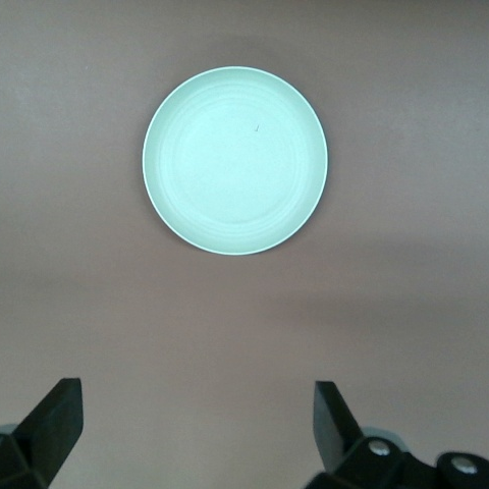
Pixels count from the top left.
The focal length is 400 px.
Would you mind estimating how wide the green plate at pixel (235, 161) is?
0.227 m
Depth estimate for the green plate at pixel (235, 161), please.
0.499 m
